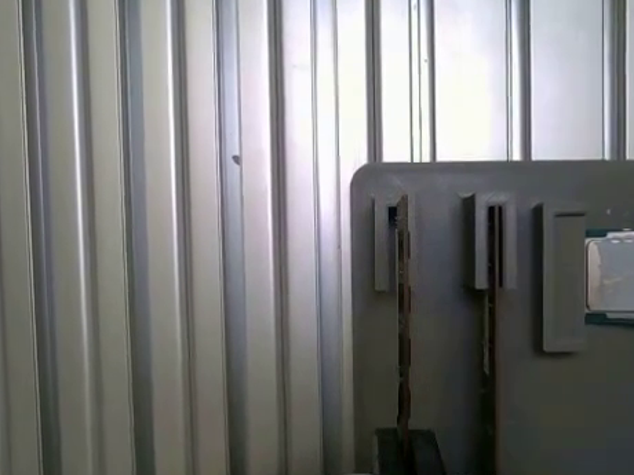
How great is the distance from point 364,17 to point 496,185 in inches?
3.41

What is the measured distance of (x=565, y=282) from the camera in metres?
0.201

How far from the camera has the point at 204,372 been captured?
0.747 feet

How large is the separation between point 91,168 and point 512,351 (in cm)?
18.7

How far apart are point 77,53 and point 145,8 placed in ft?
0.109

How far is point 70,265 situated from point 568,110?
21.4 centimetres

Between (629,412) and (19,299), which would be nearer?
(629,412)

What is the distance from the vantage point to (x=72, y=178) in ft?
0.770

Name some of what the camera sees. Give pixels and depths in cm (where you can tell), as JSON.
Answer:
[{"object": "ram", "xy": [401, 315]}, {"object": "grey tray", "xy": [612, 397], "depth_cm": 20.6}]

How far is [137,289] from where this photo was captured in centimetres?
23.2

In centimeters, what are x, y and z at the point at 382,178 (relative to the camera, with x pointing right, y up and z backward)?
(2.6, 2.3, -21.7)

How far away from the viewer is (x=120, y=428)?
9.07 inches

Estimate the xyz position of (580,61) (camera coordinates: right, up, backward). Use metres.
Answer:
(0.107, 0.072, -0.217)

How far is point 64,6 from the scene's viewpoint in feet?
0.778

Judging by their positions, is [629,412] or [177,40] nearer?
[629,412]

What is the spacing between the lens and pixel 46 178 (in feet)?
0.776

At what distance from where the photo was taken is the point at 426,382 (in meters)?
0.213

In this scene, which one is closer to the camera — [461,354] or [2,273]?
[461,354]
